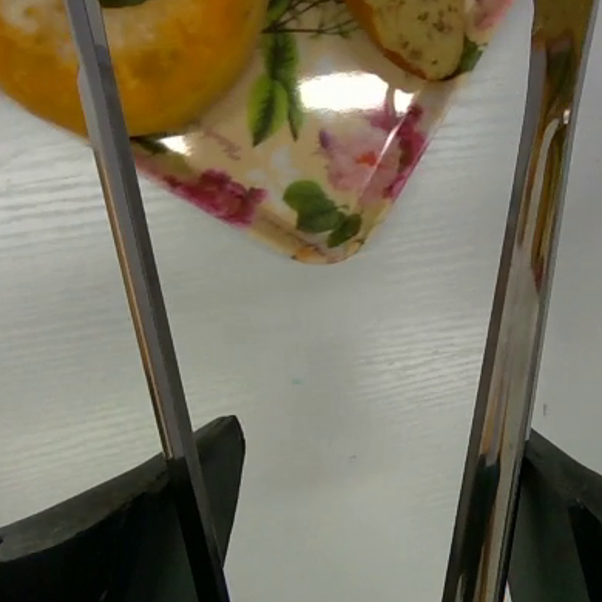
To look directly at the bread located at (411, 10), should a person sharing the camera's viewpoint turn right or left? Format: JSON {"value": "right"}
Should a centred tool travel away from or towards the left side of the frame to grab the bread located at (411, 10)? Format: JSON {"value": "away from"}
